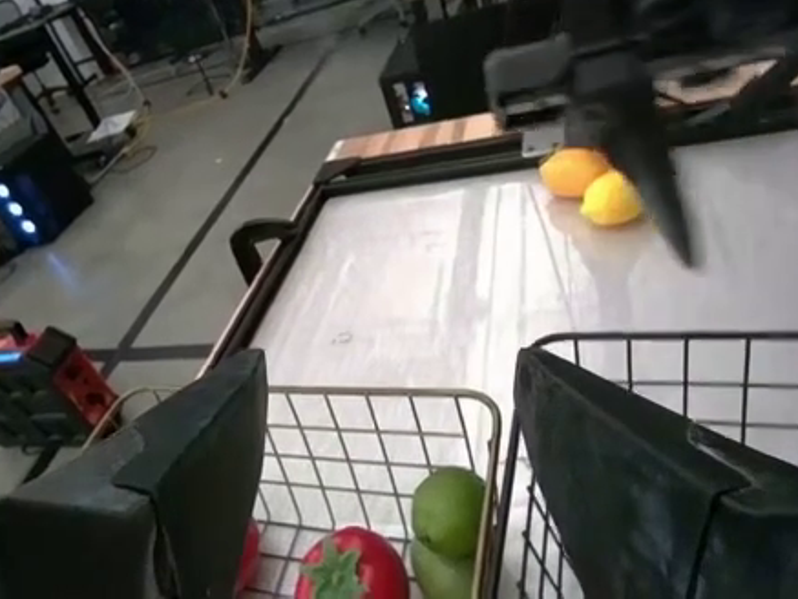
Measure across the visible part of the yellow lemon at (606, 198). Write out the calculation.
Real size ≈ 5.2 cm
Opposite edges: (592, 183), (629, 221)
Size in pixels = sqrt((629 - 592)^2 + (221 - 183)^2) = 53 px
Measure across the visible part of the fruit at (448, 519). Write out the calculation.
Real size ≈ 4.9 cm
Opposite edges: (448, 468), (448, 557)
Size in pixels = 557 - 468 = 89 px
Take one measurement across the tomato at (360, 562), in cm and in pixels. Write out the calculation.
Real size ≈ 5.8 cm
Opposite edges: (304, 562), (402, 562)
Size in pixels = 402 - 304 = 98 px
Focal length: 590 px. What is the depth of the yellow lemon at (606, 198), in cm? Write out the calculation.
Distance from the camera = focal length * real size / size in pixels = 590 * 5.2 / 53 = 57.9 cm
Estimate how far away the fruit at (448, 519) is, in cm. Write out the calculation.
Distance from the camera = focal length * real size / size in pixels = 590 * 4.9 / 89 = 32.5 cm
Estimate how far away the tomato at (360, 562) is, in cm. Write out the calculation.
Distance from the camera = focal length * real size / size in pixels = 590 * 5.8 / 98 = 34.9 cm
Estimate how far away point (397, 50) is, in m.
2.48
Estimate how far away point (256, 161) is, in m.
3.38
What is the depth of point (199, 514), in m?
0.07
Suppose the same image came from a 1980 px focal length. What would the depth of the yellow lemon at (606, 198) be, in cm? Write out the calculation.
Distance from the camera = focal length * real size / size in pixels = 1980 * 5.2 / 53 = 194.3 cm
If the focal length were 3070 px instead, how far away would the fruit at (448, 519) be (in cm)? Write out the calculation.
Distance from the camera = focal length * real size / size in pixels = 3070 * 4.9 / 89 = 169.0 cm
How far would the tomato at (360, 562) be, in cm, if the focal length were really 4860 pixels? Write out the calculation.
Distance from the camera = focal length * real size / size in pixels = 4860 * 5.8 / 98 = 287.6 cm
